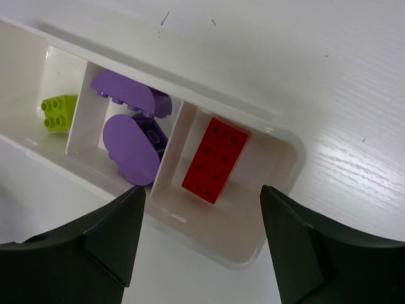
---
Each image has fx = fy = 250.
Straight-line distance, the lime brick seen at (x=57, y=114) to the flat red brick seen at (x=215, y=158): 16.4 cm.
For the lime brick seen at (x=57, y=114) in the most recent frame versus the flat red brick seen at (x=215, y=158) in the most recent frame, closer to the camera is the flat red brick.
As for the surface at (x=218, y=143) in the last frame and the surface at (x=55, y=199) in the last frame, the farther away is the surface at (x=55, y=199) in the last frame.
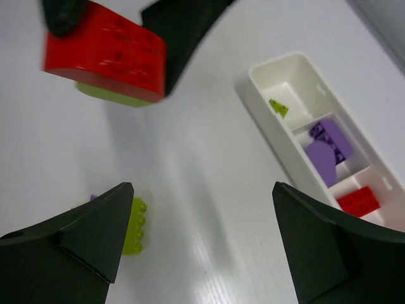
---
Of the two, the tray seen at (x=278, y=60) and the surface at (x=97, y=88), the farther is the tray seen at (x=278, y=60).
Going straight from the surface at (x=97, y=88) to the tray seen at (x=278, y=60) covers 29.0 cm.
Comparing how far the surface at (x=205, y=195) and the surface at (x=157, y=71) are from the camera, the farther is the surface at (x=205, y=195).
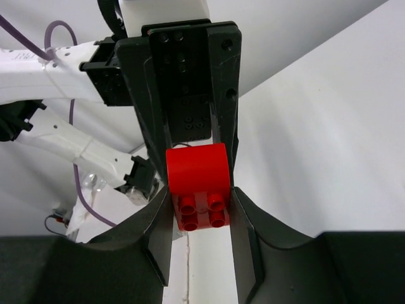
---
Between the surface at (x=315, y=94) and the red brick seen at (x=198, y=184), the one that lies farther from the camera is the surface at (x=315, y=94).
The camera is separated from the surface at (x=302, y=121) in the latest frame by 51.0 cm.
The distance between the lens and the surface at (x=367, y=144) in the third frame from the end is 18.3 cm.
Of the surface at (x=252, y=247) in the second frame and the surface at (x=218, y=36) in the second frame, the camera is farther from the surface at (x=218, y=36) in the second frame.
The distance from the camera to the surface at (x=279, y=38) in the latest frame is 68.1 cm.
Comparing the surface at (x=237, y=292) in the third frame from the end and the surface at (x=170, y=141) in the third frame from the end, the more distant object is the surface at (x=237, y=292) in the third frame from the end.
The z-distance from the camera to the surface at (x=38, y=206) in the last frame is 118.7 cm.
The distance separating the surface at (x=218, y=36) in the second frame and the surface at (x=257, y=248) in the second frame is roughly 34.8 cm.
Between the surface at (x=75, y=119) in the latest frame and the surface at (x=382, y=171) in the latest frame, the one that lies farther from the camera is the surface at (x=75, y=119) in the latest frame.
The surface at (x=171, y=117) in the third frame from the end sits 22.3 cm from the camera.
